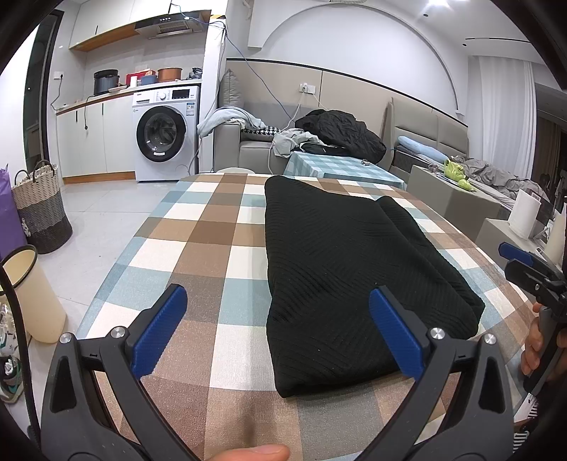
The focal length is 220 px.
How far is the spot at pixel x=309, y=117 located from the checked table at x=213, y=231?
Answer: Close to 2.09 metres.
What's the range from the camera to the spot at pixel x=282, y=85?
Answer: 2.45 metres.
Pick the nearer of the spot at pixel x=241, y=38 and the black ribbed knit garment at x=340, y=270.
Answer: the black ribbed knit garment at x=340, y=270
